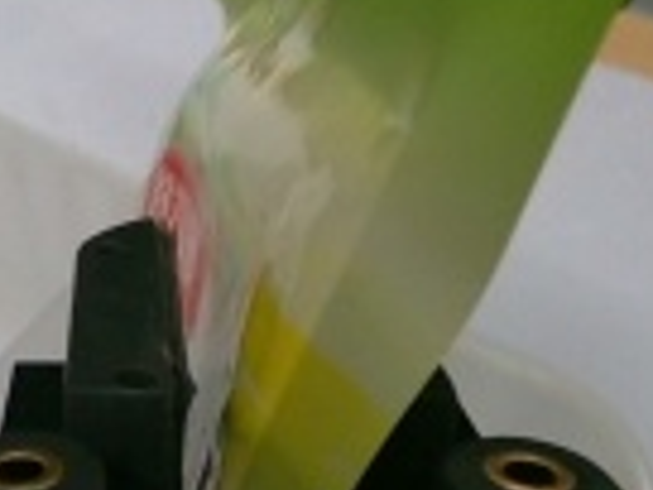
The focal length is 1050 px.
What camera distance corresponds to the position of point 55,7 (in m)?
0.383

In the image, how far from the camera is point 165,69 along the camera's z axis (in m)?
0.364

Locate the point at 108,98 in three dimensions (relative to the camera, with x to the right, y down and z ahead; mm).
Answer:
(-75, -50, 354)

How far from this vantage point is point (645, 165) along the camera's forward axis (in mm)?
347

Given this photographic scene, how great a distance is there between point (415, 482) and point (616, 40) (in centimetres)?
35.0

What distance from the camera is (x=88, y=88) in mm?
357

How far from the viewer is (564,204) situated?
33.4 cm

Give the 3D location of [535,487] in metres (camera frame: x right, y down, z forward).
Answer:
(0.014, 0.017, 0.077)

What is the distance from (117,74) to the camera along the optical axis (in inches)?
14.25

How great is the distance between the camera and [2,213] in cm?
23.4

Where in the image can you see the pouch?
[357, 252]

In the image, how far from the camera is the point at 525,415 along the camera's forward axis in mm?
187
